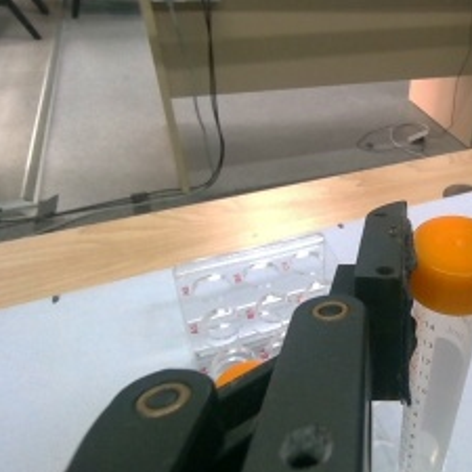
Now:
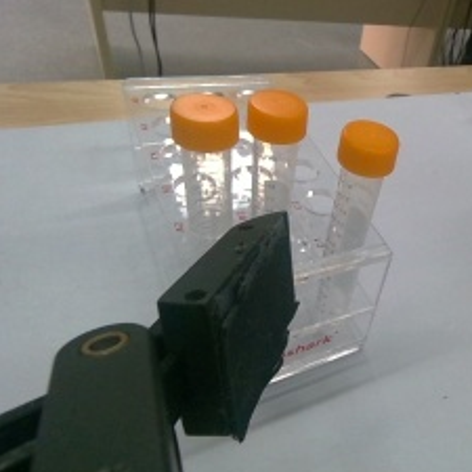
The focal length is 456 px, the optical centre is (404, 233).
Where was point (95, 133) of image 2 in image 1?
[154, 285]
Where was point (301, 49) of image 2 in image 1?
[352, 105]
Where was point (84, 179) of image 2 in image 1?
[142, 347]
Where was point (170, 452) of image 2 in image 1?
on the gripper
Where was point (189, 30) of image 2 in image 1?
[248, 99]
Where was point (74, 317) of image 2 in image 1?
out of view
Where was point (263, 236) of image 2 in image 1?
on the gripper
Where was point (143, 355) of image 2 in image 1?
on the gripper
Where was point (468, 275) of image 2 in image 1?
out of view
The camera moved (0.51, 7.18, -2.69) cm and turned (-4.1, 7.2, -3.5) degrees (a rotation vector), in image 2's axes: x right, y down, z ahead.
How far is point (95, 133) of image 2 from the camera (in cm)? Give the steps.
Same point in image 1: (154, 285)
Lens distortion: small
Without the rotation = (154, 285) rotated by (4.1, -7.2, 3.5) degrees = (73, 237)
Shift in y = 237 - 133 = 104 px
Pixels from centre = 237 - 233 = 4 px
Depth = (focal length × move down - pixels from centre × move ahead) / shift = (456 × 7.18 - 4 × (-2.69)) / 104 = (3274.08 - (-10.76)) / 104 = 3284.84 / 104 = 31.6 cm
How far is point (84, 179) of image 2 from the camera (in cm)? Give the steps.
Same point in image 1: (142, 347)
Lens distortion: small
Without the rotation = (142, 347) rotated by (4.1, -7.2, 3.5) degrees = (58, 302)
Shift in y = 302 - 179 = 123 px
Pixels from centre = 302 - 233 = 69 px
Depth = (focal length × move down - pixels from centre × move ahead) / shift = (456 × 7.18 - 69 × (-2.69)) / 123 = (3274.08 - (-185.61)) / 123 = 3459.69 / 123 = 28.1 cm
